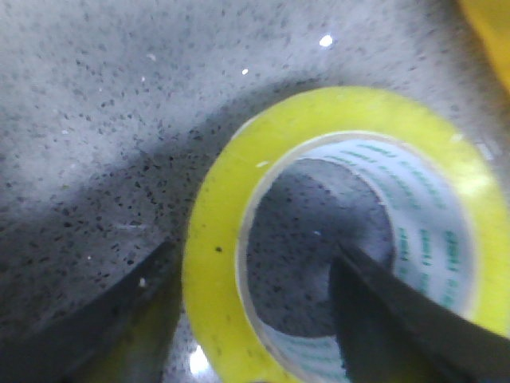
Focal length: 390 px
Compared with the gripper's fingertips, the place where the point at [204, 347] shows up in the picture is lower.
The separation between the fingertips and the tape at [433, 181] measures 0.070 m.
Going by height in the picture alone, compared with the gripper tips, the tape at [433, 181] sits higher.
